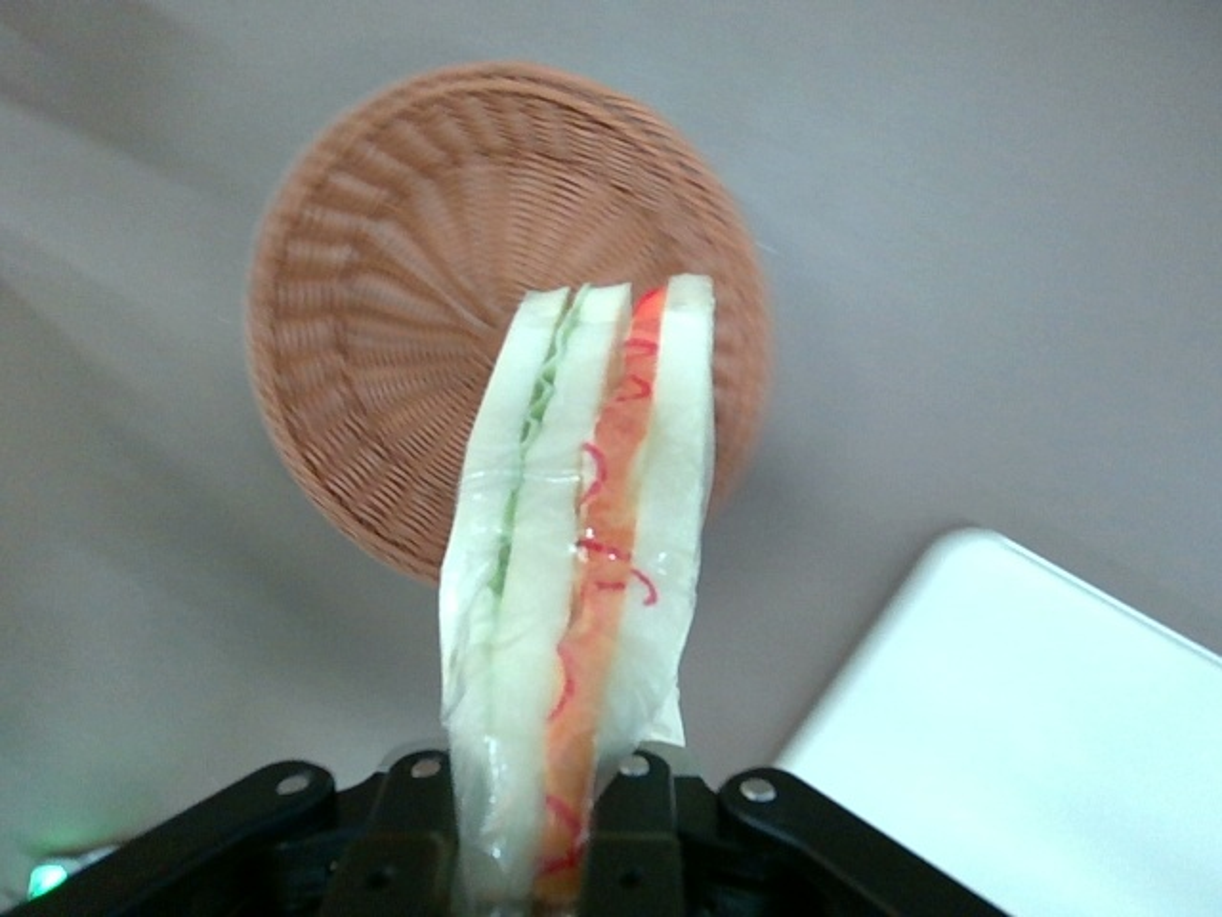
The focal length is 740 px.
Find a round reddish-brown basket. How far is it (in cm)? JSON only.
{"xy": [478, 186], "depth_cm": 42.7}
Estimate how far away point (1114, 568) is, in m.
0.461
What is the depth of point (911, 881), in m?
0.090
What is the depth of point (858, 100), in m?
0.408
